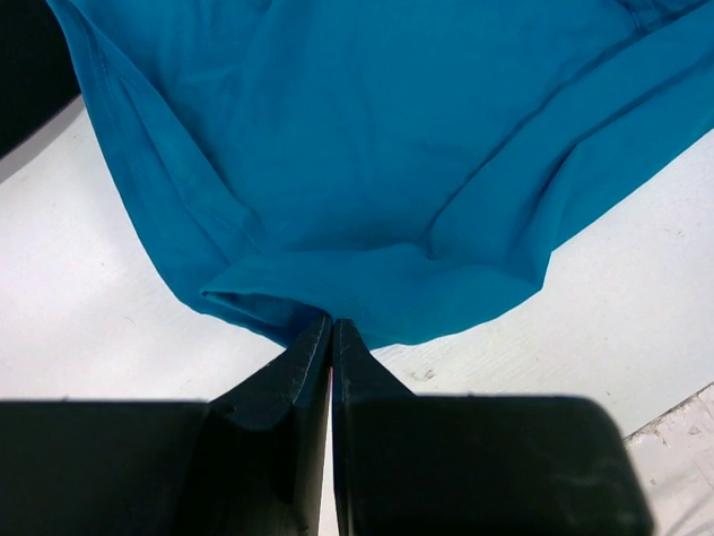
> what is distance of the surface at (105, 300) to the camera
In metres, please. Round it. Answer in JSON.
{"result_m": 0.31}
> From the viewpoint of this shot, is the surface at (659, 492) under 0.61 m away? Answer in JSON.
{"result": true}
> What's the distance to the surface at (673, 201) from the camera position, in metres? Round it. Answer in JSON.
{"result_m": 0.32}
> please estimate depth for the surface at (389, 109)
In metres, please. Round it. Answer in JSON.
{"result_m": 0.30}
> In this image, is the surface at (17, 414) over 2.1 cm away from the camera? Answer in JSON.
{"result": true}
